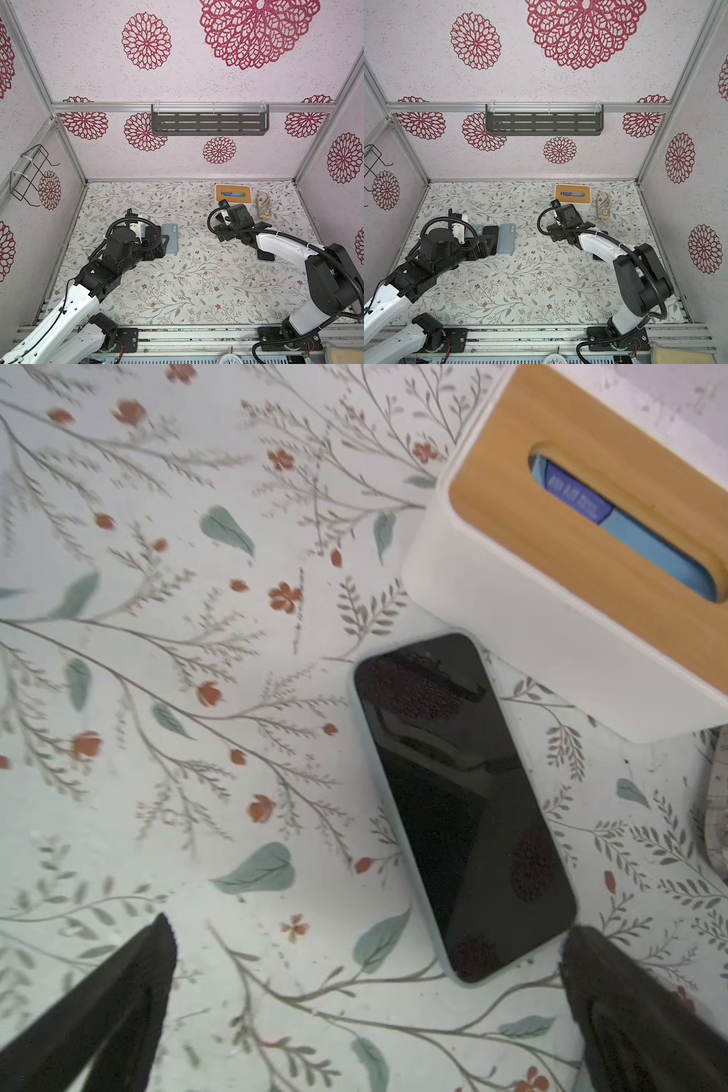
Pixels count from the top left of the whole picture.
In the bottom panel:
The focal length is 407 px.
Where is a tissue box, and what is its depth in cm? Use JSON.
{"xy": [550, 659], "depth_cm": 21.8}
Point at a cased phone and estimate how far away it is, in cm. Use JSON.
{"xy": [464, 805], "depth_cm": 19.8}
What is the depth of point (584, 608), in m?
0.185
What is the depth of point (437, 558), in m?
0.198
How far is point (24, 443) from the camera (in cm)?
20.2
